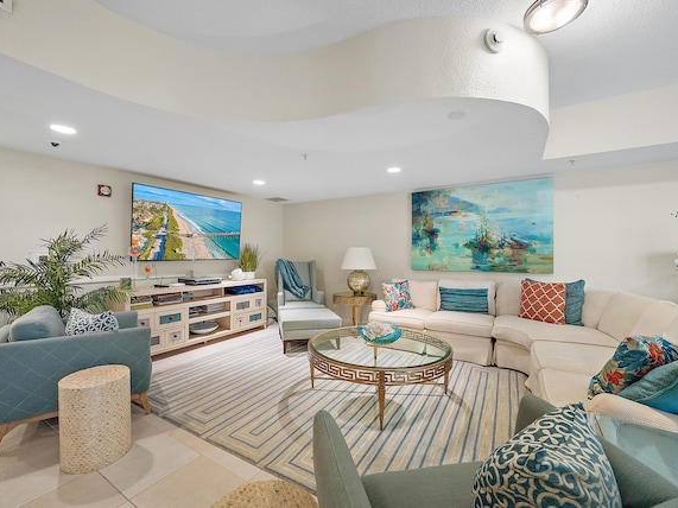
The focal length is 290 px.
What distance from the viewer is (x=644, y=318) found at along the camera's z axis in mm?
2334

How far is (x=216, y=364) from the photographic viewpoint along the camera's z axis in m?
3.06

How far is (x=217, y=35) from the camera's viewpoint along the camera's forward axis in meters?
1.71

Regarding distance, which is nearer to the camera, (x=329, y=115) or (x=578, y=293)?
(x=329, y=115)

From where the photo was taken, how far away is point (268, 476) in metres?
1.55

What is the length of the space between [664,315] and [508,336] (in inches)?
42.7

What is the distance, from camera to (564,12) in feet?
4.62

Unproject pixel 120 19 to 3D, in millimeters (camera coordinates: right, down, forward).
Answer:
(-1218, -1303, 1589)

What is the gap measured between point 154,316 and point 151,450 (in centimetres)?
181

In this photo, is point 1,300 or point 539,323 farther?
point 539,323

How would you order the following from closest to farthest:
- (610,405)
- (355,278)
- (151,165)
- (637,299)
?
(610,405) < (637,299) < (151,165) < (355,278)

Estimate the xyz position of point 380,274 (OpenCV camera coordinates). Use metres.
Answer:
(0.64, 0.33, 4.63)

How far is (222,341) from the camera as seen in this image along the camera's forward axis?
3909 mm

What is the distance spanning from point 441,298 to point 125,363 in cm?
334

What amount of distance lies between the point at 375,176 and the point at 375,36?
1937mm

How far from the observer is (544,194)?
11.6ft

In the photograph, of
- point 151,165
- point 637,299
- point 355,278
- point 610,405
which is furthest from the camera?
point 355,278

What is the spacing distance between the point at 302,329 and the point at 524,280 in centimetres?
260

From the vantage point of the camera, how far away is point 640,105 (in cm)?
243

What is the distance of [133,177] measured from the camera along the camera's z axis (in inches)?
137

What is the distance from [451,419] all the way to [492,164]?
249 centimetres

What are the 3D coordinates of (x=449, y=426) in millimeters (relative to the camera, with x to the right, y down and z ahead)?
(750, 1182, 2043)

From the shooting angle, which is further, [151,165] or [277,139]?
[151,165]
